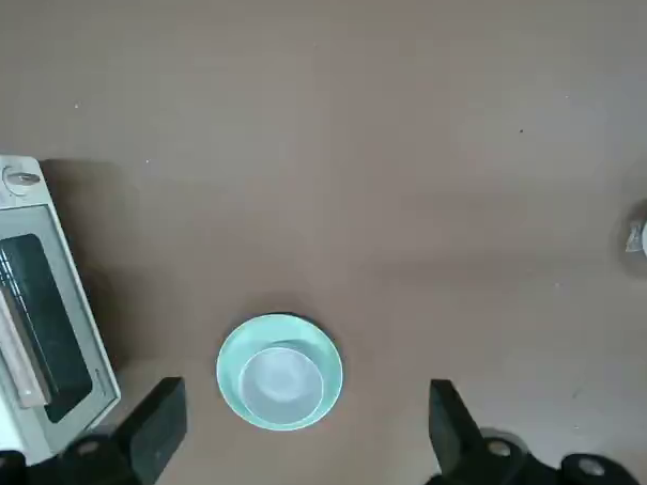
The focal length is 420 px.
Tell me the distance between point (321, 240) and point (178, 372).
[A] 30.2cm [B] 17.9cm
[A] 30.2cm

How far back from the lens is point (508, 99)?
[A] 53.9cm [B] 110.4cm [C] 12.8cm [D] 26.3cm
[A] 53.9cm

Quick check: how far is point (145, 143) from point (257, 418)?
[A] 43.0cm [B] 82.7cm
[A] 43.0cm

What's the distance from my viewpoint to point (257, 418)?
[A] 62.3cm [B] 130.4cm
[A] 62.3cm

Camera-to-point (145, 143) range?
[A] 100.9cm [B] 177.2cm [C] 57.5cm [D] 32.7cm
[C] 57.5cm

